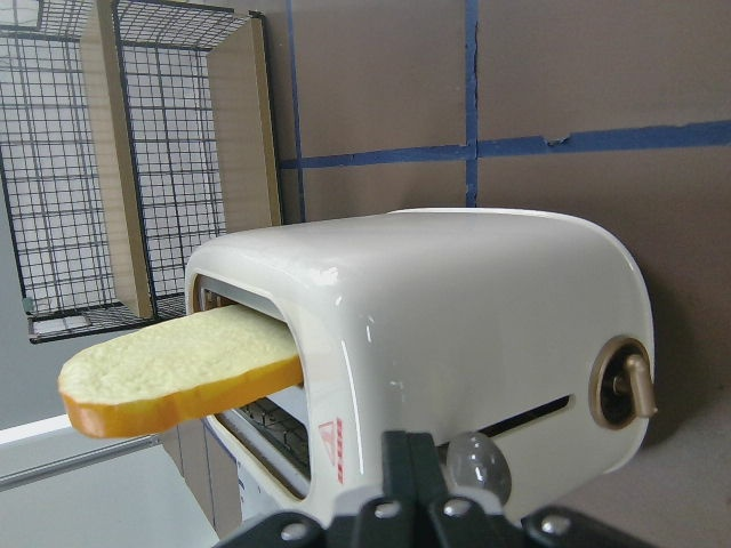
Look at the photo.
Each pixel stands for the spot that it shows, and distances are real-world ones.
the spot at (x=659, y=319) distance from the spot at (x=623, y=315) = 4 centimeters.
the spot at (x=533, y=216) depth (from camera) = 27 centimeters.
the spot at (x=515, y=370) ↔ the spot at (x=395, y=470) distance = 8 centimeters.
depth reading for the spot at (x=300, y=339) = 20 centimeters.
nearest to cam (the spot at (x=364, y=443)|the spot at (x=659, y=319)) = The spot at (x=364, y=443).
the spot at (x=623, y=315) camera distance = 23 centimeters.
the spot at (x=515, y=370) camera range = 19 centimeters.
